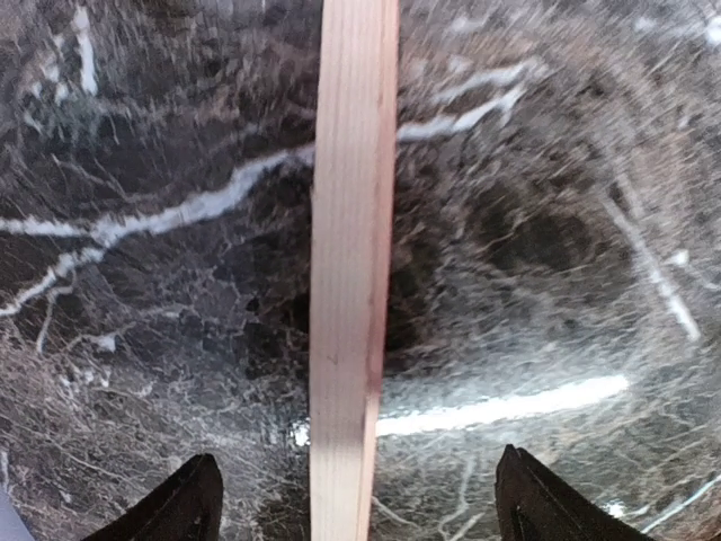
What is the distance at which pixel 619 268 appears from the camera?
0.115 meters

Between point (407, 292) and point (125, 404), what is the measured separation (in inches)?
4.41

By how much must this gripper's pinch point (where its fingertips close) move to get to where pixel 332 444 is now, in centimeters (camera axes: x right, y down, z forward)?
(-0.8, -0.3, 1.4)

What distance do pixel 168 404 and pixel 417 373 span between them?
89 mm

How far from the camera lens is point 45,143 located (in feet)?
0.348

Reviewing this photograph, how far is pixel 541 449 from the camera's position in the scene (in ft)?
0.421

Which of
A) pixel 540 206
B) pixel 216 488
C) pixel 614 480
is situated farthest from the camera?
pixel 614 480

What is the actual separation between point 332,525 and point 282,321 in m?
0.076

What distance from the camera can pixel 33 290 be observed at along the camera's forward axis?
0.382 ft

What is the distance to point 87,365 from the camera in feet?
0.400

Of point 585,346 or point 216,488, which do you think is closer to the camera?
point 216,488

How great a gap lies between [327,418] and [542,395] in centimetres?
7.9

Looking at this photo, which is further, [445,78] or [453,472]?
[453,472]

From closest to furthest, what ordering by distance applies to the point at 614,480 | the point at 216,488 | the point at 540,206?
the point at 216,488 < the point at 540,206 < the point at 614,480

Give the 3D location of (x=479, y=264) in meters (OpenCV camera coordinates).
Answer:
(0.040, -0.002, 0.115)

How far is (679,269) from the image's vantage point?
0.115 m

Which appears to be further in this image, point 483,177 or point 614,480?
point 614,480

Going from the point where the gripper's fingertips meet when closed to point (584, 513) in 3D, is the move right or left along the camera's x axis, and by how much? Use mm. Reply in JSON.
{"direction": "right", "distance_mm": 43}

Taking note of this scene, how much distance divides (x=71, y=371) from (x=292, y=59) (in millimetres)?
140

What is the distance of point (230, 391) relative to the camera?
0.402 ft

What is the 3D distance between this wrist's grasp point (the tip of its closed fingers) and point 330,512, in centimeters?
3.6

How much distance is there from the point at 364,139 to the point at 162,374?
0.335 ft

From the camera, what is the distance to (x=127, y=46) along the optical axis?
0.101 m

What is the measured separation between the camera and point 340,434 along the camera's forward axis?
0.345 ft

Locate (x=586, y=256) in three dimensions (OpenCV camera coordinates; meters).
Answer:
(0.080, -0.005, 0.115)

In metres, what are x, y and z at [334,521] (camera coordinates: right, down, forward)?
(-0.006, 0.087, 0.116)

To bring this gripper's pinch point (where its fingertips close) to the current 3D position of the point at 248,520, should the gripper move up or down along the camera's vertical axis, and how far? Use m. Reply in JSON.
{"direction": "down", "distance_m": 0.049}
